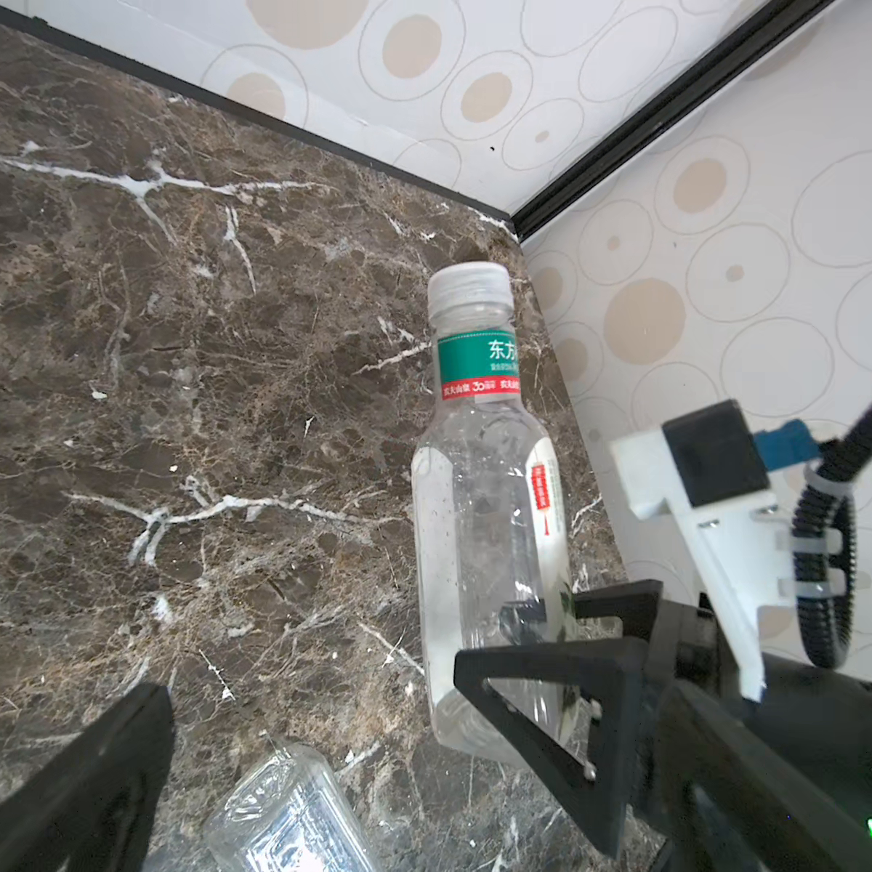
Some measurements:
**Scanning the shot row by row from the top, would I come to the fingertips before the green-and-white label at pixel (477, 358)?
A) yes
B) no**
B)

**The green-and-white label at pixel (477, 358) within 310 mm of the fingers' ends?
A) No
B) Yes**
B)

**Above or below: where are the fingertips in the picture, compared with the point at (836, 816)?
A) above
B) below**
A)

